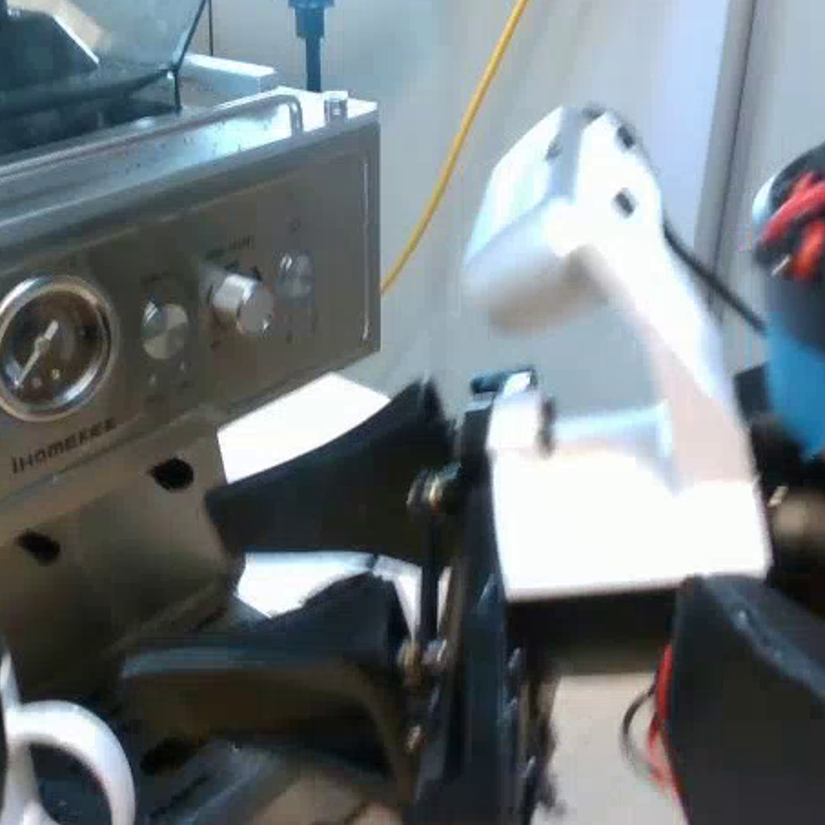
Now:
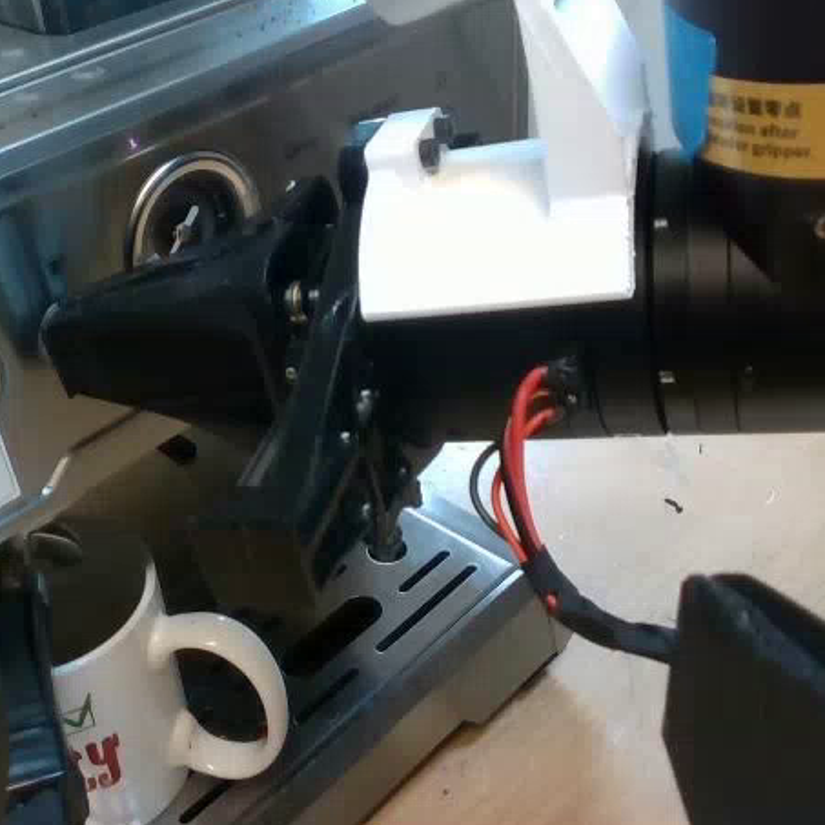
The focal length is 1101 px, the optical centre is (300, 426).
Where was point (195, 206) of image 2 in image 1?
[55, 322]
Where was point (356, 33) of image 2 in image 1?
[213, 181]
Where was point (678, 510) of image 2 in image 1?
hidden
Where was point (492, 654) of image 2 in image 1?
hidden
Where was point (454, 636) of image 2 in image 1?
hidden
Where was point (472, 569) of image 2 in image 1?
hidden
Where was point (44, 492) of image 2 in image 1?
out of view
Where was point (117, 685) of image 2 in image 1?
out of view
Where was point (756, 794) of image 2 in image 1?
on the gripper
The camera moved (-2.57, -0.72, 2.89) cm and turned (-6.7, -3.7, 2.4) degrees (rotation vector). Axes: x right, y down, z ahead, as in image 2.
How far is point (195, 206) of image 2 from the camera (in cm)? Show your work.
Same point in image 1: (55, 322)
Lens distortion: small
Without the rotation = (55, 322) rotated by (6.7, 3.7, -2.4) degrees = (118, 201)
Shift in x = 118 - 195 = -77 px
Pixels from centre = 118 - 300 = -182 px
Depth = (focal length · move right - pixels from centre · move ahead) / shift = (1101 · (-2.57) - (-182) · 2.89) / (-77) = (-2829.57 - (-525.98)) / (-77) = -2303.59 / (-77) = 29.9 cm
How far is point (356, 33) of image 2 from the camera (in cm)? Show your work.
Same point in image 1: (213, 181)
Lens distortion: small
Without the rotation = (213, 181) rotated by (6.7, 3.7, -2.4) degrees = (269, 45)
Shift in x = 269 - 356 = -87 px
Pixels from centre = 269 - 300 = -31 px
Depth = (focal length · move right - pixels from centre · move ahead) / shift = (1101 · (-2.57) - (-31) · 2.89) / (-87) = (-2829.57 - (-89.59)) / (-87) = -2739.98 / (-87) = 31.5 cm
